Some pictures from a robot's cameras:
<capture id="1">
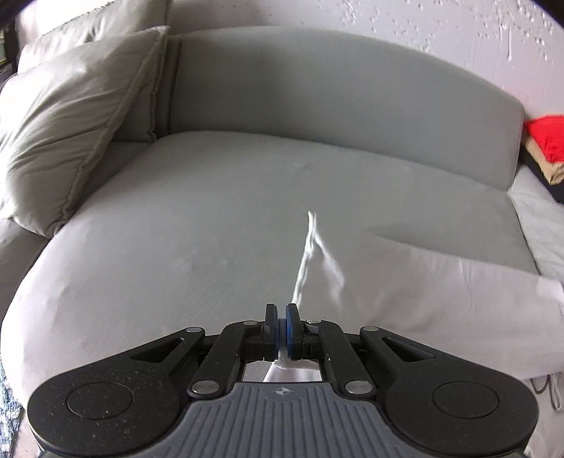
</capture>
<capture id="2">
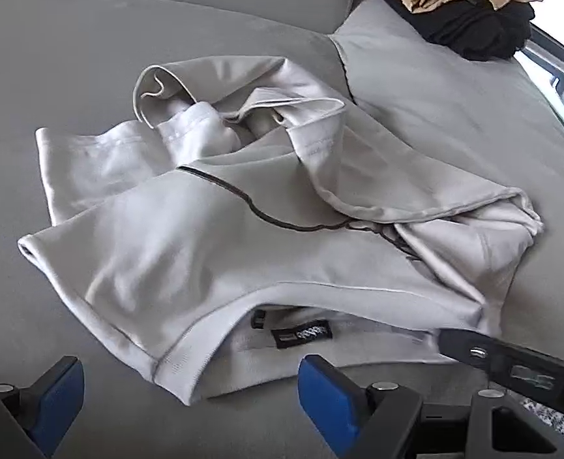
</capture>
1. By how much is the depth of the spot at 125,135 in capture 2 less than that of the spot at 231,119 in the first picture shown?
7.3 in
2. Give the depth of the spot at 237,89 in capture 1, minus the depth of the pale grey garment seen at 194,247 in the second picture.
9.2 in
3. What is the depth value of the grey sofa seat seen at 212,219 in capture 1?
Approximately 13.2 in
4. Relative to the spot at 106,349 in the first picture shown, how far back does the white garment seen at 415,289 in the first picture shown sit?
Approximately 2.8 in
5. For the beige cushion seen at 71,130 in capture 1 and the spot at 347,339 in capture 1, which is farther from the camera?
The beige cushion seen at 71,130 in capture 1
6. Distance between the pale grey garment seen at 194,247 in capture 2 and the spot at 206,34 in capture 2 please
Approximately 14.5 in
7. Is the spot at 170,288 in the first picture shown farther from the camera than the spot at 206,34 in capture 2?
No
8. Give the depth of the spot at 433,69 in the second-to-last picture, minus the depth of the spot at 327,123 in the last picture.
2.3 in
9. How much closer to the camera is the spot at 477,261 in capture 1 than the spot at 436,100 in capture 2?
9.4 in
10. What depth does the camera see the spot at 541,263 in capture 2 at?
Approximately 15.9 in
